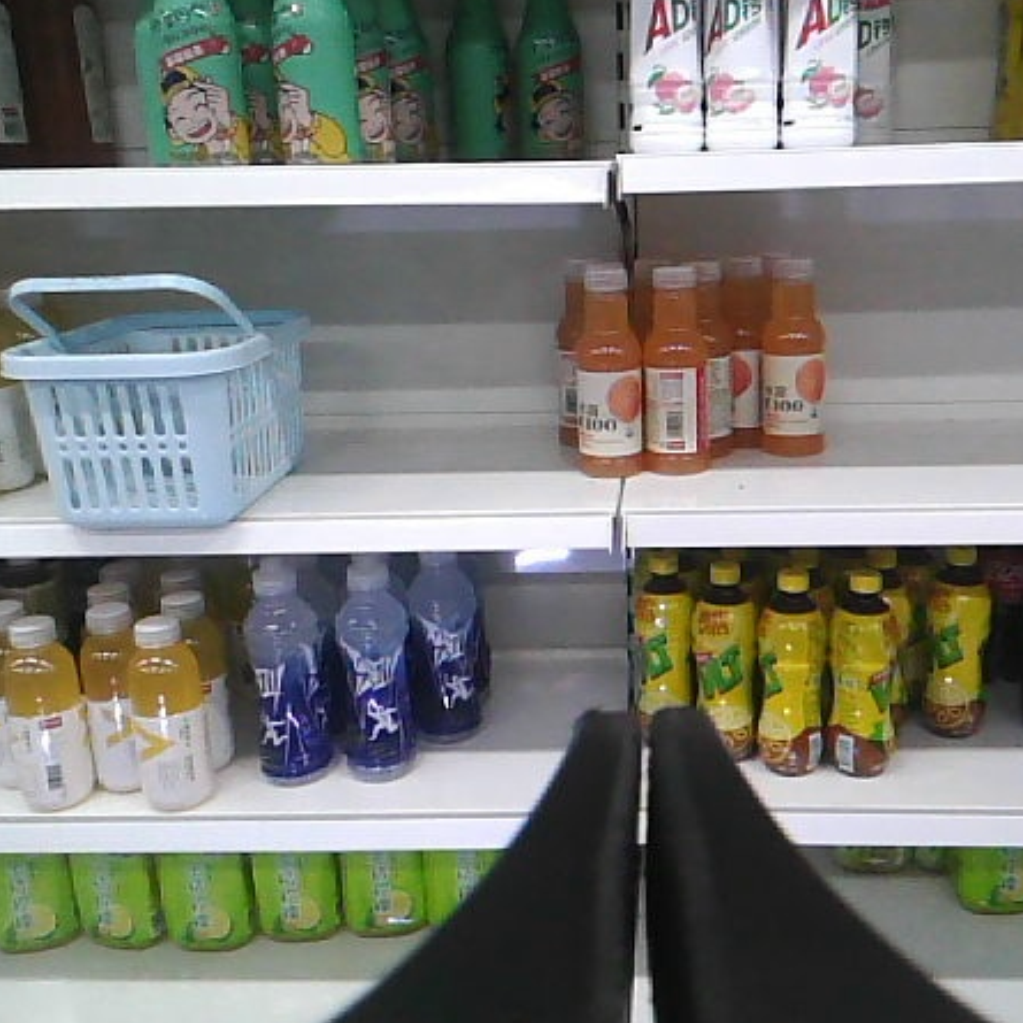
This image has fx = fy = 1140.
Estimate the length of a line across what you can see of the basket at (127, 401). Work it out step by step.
True span ≈ 24.6 cm
Edge pixels: (31, 401), (300, 401)
Span in the image = 300 - 31 = 269 px
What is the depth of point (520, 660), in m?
1.384
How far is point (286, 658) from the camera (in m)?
1.103
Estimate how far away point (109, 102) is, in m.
1.207
